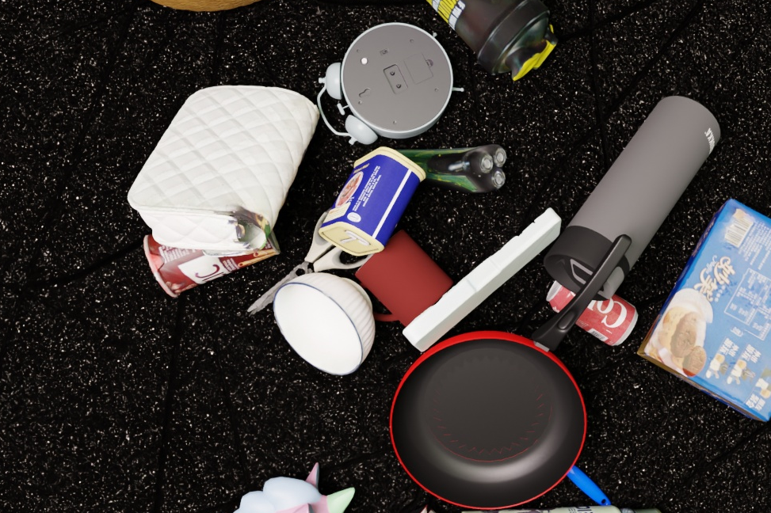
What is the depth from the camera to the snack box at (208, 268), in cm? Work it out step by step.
Opposite edges: (144, 255), (278, 253)
True size across the line of sight ≈ 14.4 cm
Size in pixels = √((278 − 144)² + (255 − 253)²) = 134 px
Focal length ≈ 730 px
Distance from the camera = focal length × true size ÷ size in pixels = 730 × 14.4 ÷ 134 = 78.4 cm
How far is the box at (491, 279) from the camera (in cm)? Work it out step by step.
Opposite edges: (410, 343), (558, 215)
True size across the line of sight ≈ 21.1 cm
Size in pixels = √((558 − 410)² + (343 − 215)²) = 196 px
Distance from the camera = focal length × true size ÷ size in pixels = 730 × 21.1 ÷ 196 = 78.6 cm
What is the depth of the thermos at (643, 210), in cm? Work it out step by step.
Opposite edges: (703, 105), (568, 288)
True size across the line of sight ≈ 25.2 cm
Size in pixels = √((703 − 568)² + (288 − 105)²) = 227 px
Distance from the camera = focal length × true size ÷ size in pixels = 730 × 25.2 ÷ 227 = 81.0 cm
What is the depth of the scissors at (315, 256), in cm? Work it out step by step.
Opposite edges: (247, 311), (368, 257)
True size across the line of sight ≈ 15.0 cm
Size in pixels = √((368 − 247)² + (311 − 257)²) = 133 px
Distance from the camera = focal length × true size ÷ size in pixels = 730 × 15.0 ÷ 133 = 82.3 cm
